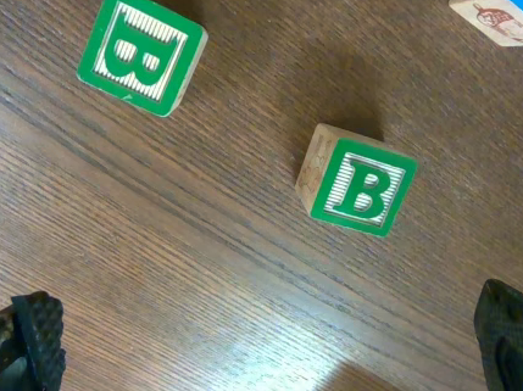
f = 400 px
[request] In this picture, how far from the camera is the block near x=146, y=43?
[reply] 12.0 centimeters
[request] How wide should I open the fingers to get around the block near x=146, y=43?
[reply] 3.2 centimeters
